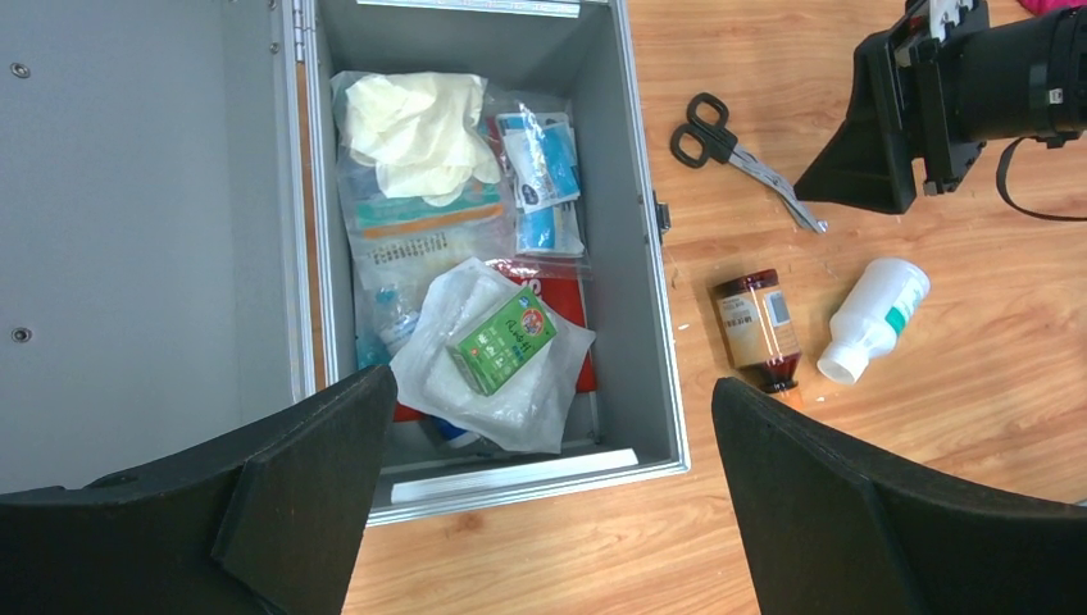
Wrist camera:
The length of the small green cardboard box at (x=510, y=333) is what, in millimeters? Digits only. 58
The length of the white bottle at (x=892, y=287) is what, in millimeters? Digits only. 105
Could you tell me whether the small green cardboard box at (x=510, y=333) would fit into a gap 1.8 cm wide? No.
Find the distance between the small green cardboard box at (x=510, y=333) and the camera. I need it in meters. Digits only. 0.300
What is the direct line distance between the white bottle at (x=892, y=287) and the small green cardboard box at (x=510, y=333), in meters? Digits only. 0.292
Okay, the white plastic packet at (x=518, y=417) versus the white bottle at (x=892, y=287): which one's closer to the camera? white plastic packet
